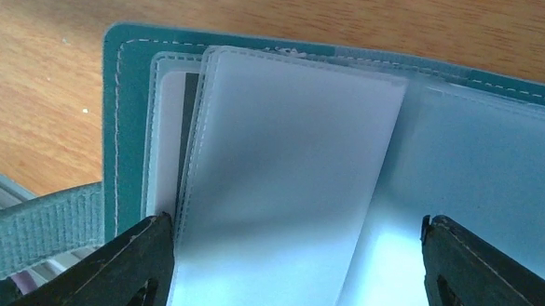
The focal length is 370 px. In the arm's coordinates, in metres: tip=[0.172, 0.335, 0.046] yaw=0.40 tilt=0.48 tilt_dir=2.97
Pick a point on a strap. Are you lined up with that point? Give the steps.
Strap: at (44, 227)
Where the gripper would land: (300, 232)
Error right in the picture ≈ -0.051 m
Error up in the picture ≈ 0.007 m
Picture right, in the arm's axes = (cos(yaw), sin(yaw)) = (cos(0.40), sin(0.40)) = (0.921, 0.389)
Picture up, in the arm's axes = (-sin(yaw), cos(yaw)) = (-0.389, 0.921)
Move = error right × picture right + error up × picture up = -0.051 × (0.921, 0.389) + 0.007 × (-0.389, 0.921) = (-0.050, -0.013) m
Target = tip + move = (0.172, 0.335) + (-0.050, -0.013) = (0.122, 0.322) m
Length of the move = √((-0.050)² + (-0.013)²) = 0.052 m
Lined up (within 0.02 m)? 0.052 ≥ 0.02, so no
